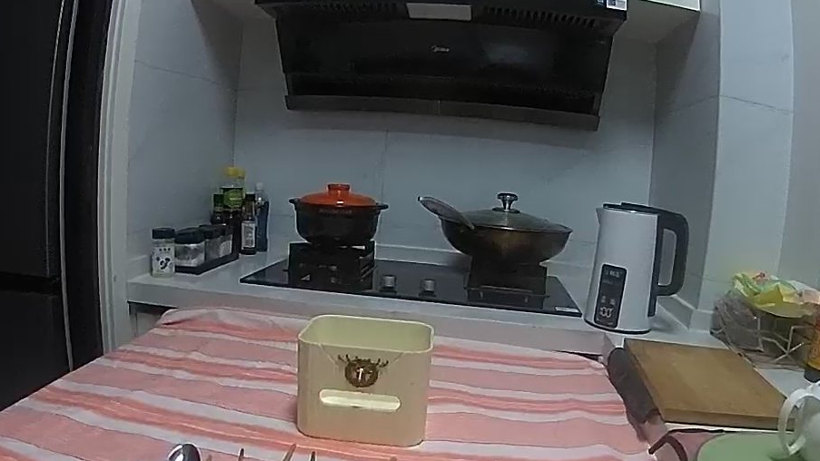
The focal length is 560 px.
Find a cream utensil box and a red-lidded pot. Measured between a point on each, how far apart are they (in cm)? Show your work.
Cream utensil box: pixel (361, 368), depth ~ 65.7 cm
Red-lidded pot: pixel (331, 217), depth ~ 133.4 cm
Difference across the image ~ 30.5 cm
Depth difference = 133.4 - 65.7 = 67.7 cm
Total distance = sqrt(difference across the image**2 + depth difference**2) = sqrt(30.5**2 + 67.7**2) = 74.3 cm
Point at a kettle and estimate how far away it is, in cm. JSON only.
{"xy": [624, 294], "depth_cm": 101.0}
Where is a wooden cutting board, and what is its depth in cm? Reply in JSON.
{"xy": [700, 385], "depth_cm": 70.4}
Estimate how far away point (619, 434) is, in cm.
71.0
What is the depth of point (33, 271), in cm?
116.4
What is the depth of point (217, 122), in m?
1.519
